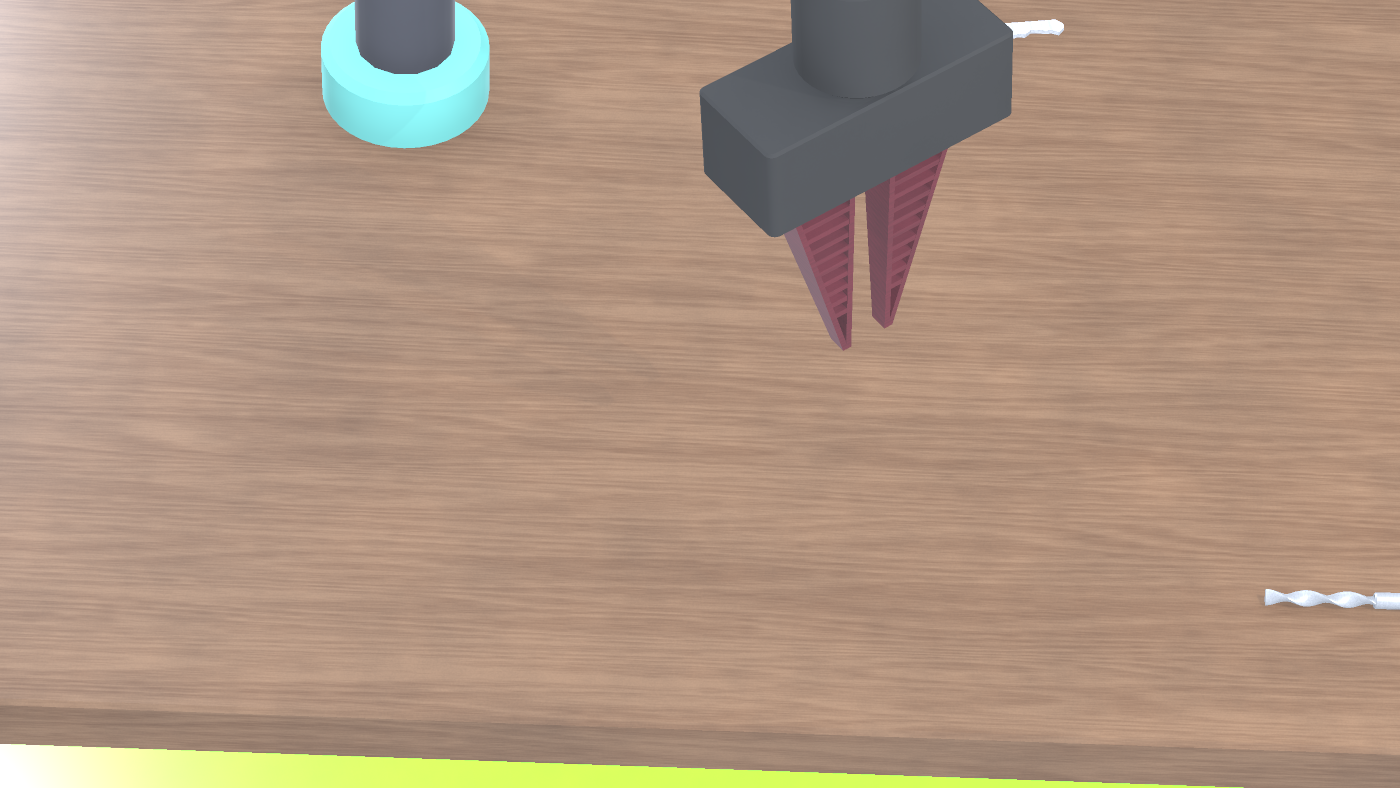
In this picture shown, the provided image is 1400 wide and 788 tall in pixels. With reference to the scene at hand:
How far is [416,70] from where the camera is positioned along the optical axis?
1.779 metres

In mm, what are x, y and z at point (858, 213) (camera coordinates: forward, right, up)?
(1784, 72, 82)

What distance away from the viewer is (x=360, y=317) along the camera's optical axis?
1.726 metres

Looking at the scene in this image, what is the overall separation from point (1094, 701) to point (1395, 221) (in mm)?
323

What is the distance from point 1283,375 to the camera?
1730mm

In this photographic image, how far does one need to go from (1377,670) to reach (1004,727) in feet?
0.527

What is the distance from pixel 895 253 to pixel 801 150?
0.403 feet

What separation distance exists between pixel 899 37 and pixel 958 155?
349mm

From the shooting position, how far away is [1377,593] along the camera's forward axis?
164.0 cm

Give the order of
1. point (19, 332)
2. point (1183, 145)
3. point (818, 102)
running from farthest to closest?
point (1183, 145) > point (19, 332) > point (818, 102)

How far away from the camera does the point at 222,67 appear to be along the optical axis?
5.998 feet

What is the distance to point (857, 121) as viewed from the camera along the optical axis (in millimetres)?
1483

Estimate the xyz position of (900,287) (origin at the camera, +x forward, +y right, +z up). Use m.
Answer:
(1.599, 0.082, 0.043)

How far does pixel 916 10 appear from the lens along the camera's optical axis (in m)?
1.468

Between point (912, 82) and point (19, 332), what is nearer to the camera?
point (912, 82)

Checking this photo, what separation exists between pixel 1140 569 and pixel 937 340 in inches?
5.95

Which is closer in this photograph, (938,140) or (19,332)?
(938,140)

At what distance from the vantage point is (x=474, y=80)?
178.6cm

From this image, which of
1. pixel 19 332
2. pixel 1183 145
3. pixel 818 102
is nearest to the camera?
pixel 818 102

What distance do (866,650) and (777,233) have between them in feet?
0.684

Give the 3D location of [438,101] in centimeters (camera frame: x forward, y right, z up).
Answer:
(177.6, -11.9, 13.3)

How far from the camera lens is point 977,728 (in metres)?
1.591
